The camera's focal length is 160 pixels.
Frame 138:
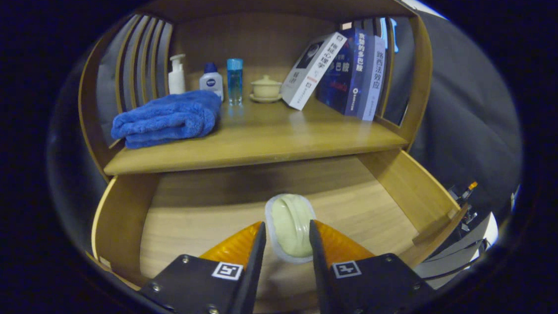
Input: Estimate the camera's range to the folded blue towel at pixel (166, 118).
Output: 0.181 m
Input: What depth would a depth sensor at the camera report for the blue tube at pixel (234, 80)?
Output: 0.357 m
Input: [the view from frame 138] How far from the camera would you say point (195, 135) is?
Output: 0.213 m
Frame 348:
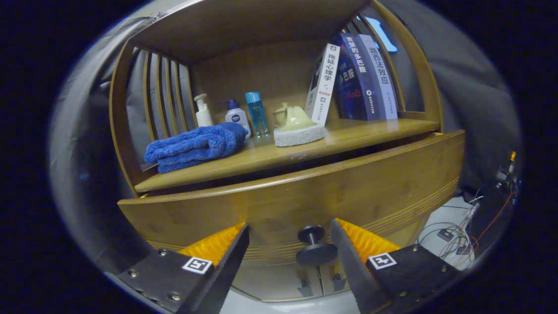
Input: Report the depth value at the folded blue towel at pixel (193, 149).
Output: 0.235 m
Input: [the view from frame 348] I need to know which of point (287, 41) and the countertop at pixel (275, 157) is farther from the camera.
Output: point (287, 41)
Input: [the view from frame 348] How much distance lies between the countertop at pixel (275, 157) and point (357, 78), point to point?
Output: 0.289 m
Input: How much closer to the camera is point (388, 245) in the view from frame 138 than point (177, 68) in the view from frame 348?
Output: 0.184 m
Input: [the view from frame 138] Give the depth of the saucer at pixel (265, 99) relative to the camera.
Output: 0.383 m
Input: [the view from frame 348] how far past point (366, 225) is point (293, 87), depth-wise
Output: 0.342 m
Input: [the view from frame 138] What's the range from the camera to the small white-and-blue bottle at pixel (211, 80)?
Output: 0.354 m
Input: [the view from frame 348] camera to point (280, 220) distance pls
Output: 0.143 m
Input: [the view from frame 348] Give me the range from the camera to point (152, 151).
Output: 0.235 m
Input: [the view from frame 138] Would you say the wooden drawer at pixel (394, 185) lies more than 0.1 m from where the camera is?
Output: yes
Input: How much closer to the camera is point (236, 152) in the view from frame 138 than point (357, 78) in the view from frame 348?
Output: 0.097 m
